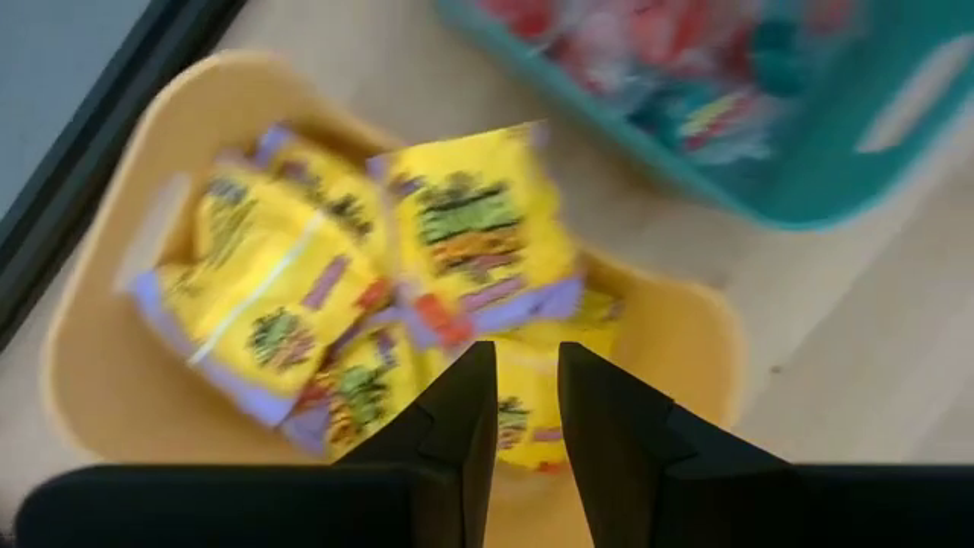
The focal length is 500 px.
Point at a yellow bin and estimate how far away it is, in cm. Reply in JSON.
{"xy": [137, 410], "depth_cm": 17.4}
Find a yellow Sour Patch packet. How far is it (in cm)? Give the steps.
Position in the image: (337, 184)
Endpoints: (321, 207), (356, 166)
Apparent span = sqrt((356 - 321)^2 + (207 - 166)^2) = 54 px
Real span: about 2.1 cm
Depth = focal length * real span / apparent span = 500 * 2.1 / 54 = 19.4 cm
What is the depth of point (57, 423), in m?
0.15
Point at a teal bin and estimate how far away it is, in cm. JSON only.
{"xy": [830, 177], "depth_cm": 16.9}
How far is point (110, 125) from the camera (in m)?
0.21
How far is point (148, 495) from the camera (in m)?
0.04
